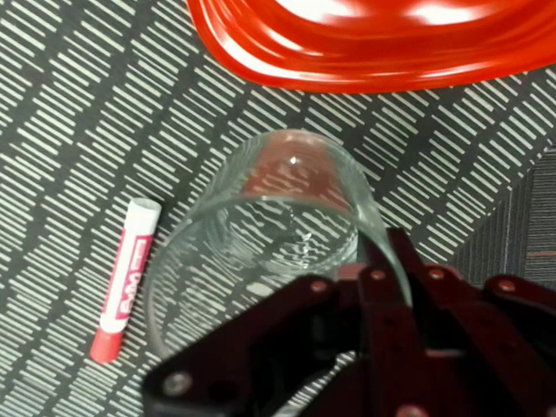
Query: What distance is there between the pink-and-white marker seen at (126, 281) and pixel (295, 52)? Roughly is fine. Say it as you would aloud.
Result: Seventeen centimetres
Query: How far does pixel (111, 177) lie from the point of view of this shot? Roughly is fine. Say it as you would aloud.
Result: Twenty-eight centimetres
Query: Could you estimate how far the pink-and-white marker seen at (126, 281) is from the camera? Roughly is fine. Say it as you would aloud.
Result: Twenty-seven centimetres
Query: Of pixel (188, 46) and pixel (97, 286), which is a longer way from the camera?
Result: Pixel (97, 286)
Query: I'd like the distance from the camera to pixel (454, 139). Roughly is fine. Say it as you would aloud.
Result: Twenty-five centimetres
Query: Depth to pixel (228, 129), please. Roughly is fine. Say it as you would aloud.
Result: Twenty-six centimetres
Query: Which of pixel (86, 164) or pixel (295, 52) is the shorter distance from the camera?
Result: Pixel (295, 52)
